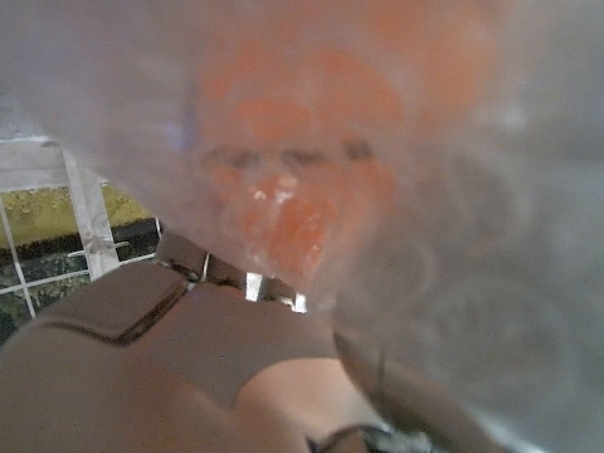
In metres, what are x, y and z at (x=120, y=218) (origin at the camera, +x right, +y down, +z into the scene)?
(-0.308, -0.013, 0.460)

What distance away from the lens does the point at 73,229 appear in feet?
1.37

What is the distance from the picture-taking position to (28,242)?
0.38m

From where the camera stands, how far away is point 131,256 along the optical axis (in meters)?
0.47

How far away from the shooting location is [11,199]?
0.37 meters

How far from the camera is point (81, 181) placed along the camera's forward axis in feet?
1.38

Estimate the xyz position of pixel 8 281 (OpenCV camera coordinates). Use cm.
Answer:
(-41.2, 7.1, 37.1)

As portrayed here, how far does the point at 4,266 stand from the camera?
36.7cm

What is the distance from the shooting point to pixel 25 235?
381mm

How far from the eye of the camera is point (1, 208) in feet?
1.19

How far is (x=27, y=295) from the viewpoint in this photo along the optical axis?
386 mm
